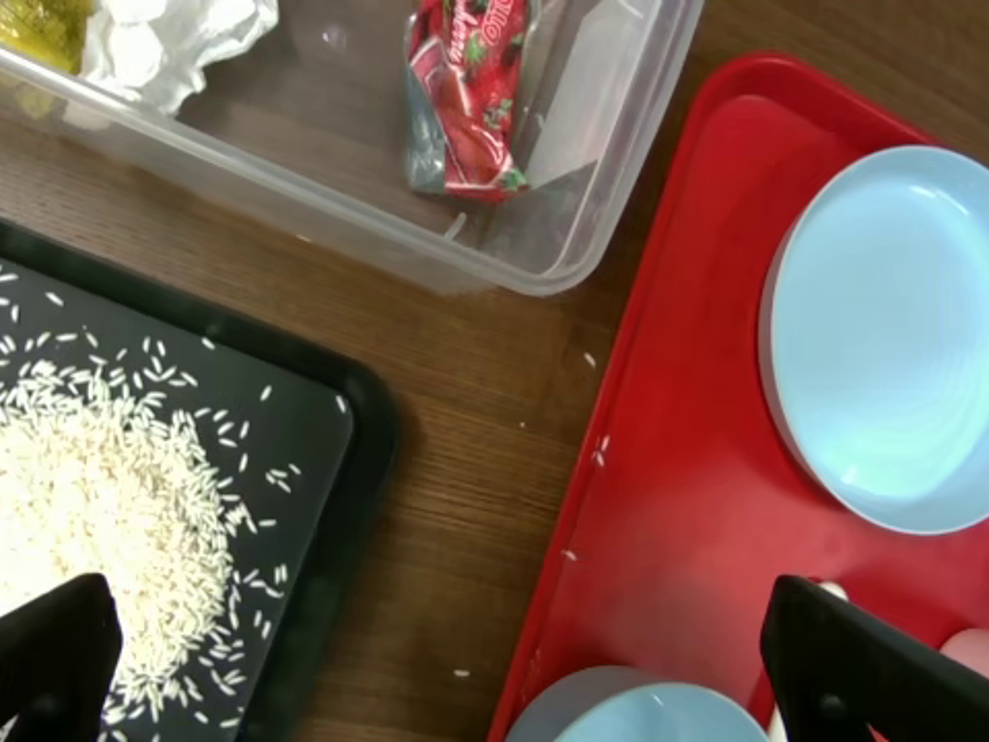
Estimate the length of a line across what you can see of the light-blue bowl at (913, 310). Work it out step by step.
Actual size: about 18.8 cm
Opposite edges: (915, 147), (915, 532)
Size in pixels = 532 - 147 = 385 px
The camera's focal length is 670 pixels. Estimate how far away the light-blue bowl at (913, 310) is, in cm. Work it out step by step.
Distance from the camera = focal length * actual size / size in pixels = 670 * 18.8 / 385 = 32.7 cm
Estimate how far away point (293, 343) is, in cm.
25.5
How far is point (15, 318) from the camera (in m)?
0.231
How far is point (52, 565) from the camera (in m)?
0.232
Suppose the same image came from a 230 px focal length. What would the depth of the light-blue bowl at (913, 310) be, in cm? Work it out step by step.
Distance from the camera = focal length * actual size / size in pixels = 230 * 18.8 / 385 = 11.2 cm
